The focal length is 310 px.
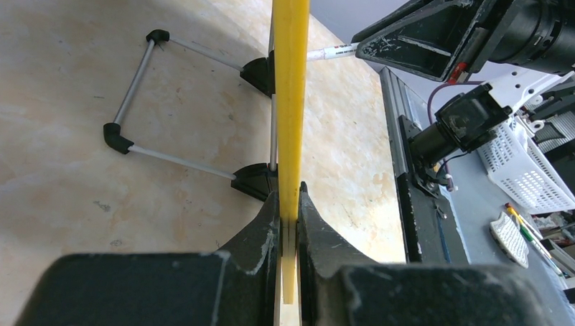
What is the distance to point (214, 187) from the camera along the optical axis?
259 millimetres

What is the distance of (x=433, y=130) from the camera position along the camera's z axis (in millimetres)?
531

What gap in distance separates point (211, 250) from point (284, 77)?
47 millimetres

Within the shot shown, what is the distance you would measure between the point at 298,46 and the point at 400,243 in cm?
37.7

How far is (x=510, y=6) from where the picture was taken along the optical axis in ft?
0.727

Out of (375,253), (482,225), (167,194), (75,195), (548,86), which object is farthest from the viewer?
(482,225)

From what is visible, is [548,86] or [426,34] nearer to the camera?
[426,34]

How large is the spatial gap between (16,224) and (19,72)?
112 mm

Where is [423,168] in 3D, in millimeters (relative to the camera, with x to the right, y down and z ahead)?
(234, 9, 530)

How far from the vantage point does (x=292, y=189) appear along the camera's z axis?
0.099m

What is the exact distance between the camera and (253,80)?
14.30 inches

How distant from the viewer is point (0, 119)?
7.40 inches

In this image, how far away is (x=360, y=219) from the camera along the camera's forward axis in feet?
1.194

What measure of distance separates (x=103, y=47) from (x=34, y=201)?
15.3 centimetres

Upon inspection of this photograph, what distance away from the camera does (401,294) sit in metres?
0.037

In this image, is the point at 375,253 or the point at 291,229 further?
the point at 291,229

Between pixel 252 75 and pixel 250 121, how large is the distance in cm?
6.1

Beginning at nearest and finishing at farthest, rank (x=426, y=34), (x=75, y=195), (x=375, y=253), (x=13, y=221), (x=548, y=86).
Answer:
(x=375, y=253)
(x=13, y=221)
(x=75, y=195)
(x=426, y=34)
(x=548, y=86)

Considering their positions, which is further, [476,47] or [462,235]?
[462,235]

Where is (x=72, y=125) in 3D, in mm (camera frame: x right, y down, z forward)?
(-149, -26, 213)

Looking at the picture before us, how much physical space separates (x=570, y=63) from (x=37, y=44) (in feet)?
1.440

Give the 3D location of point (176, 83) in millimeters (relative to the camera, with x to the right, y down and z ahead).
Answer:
(-107, -77, 298)

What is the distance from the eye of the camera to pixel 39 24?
240 millimetres
